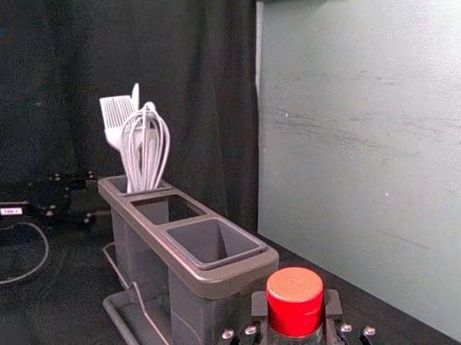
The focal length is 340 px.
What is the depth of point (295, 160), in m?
0.921
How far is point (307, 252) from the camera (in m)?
0.950
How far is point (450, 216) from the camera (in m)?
0.644
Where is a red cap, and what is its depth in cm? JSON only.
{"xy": [294, 287], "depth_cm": 14.3}
